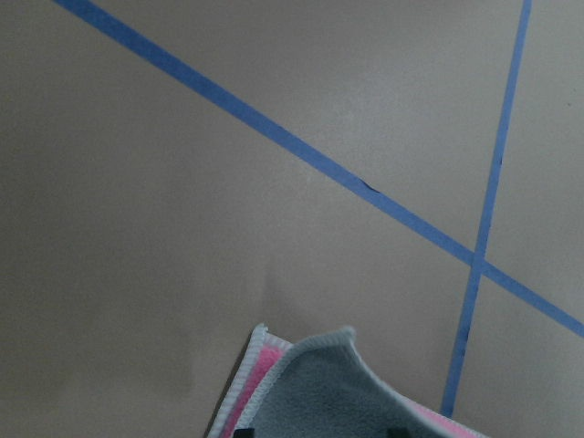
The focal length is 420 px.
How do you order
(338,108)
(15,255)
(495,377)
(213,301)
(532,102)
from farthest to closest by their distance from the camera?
(532,102) → (495,377) → (338,108) → (213,301) → (15,255)

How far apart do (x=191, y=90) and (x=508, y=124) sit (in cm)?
24.6

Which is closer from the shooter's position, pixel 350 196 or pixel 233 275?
pixel 233 275

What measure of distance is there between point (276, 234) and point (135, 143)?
8.0cm

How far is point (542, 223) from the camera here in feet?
1.068

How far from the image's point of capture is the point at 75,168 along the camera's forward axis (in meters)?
0.181

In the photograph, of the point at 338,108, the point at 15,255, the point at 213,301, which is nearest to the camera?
the point at 15,255

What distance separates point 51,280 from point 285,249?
0.106m

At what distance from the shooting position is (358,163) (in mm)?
252

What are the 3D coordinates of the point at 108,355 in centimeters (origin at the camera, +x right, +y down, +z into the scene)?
(-7.6, 5.6, 17.5)

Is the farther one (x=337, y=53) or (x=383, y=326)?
(x=337, y=53)

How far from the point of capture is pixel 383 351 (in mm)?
233

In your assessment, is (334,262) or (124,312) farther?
(334,262)

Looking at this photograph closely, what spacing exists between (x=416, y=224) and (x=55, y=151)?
20.0 cm

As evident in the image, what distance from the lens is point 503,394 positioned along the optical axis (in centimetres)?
27.4

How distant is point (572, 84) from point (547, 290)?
0.648 ft

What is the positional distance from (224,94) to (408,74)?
0.135 metres

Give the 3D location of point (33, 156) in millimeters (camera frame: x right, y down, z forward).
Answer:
(-107, -27, 174)

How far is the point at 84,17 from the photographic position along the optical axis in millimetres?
193

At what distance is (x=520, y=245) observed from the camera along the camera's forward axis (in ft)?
1.011

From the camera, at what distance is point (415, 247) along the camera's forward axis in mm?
260

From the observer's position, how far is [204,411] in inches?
7.39

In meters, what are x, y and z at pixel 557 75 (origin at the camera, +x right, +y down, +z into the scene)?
(0.233, -0.128, 0.371)
